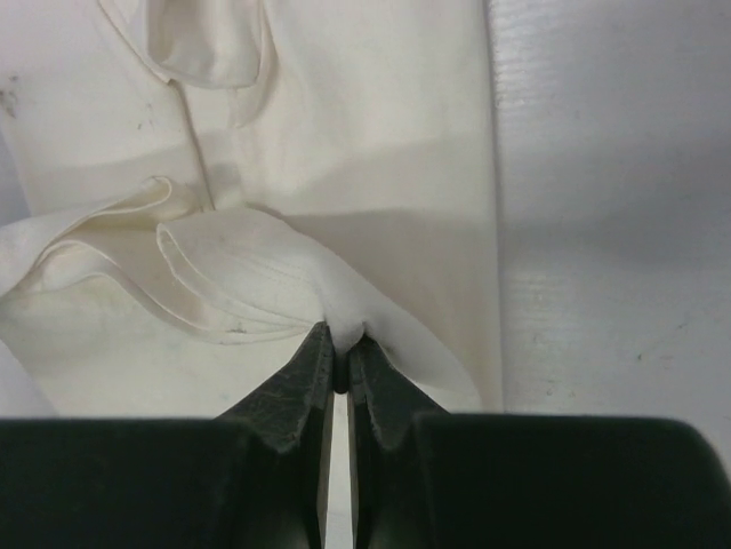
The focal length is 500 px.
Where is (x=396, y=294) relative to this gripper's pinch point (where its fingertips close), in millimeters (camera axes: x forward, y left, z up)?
(53, -20, 10)

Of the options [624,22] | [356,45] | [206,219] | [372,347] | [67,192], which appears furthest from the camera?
[67,192]

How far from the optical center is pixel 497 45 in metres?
0.163

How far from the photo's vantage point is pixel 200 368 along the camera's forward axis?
253 millimetres

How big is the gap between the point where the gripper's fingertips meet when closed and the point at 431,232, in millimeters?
62

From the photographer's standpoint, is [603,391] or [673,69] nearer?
[673,69]

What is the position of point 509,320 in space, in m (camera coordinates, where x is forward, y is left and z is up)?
(0.194, -0.056, -0.018)

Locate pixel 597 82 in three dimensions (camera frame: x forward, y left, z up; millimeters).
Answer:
(157, -73, 60)

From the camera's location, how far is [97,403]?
279mm

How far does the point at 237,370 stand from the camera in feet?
0.811

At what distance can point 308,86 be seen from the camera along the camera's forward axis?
7.25 inches

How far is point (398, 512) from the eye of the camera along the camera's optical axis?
5.0 cm

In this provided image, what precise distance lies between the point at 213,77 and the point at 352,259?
3.46 inches

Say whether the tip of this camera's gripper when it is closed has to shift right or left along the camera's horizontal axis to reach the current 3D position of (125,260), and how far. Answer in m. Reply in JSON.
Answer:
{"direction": "left", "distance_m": 0.087}

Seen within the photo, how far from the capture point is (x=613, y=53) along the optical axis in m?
0.153

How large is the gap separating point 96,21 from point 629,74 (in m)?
0.211

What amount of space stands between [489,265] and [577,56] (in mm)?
75

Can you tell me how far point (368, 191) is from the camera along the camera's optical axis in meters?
0.192

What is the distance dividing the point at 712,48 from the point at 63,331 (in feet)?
0.940

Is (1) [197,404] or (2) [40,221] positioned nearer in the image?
(2) [40,221]

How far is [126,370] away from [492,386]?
0.192m

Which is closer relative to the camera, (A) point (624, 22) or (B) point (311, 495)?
(B) point (311, 495)

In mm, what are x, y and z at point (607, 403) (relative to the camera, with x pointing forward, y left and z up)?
(192, -93, -49)

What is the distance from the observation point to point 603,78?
156mm

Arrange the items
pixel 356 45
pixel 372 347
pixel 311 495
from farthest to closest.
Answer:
pixel 356 45 > pixel 372 347 > pixel 311 495

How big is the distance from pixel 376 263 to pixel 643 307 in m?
0.098

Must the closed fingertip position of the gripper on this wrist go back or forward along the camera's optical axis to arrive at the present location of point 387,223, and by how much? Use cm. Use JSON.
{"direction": "forward", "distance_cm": 4.5}
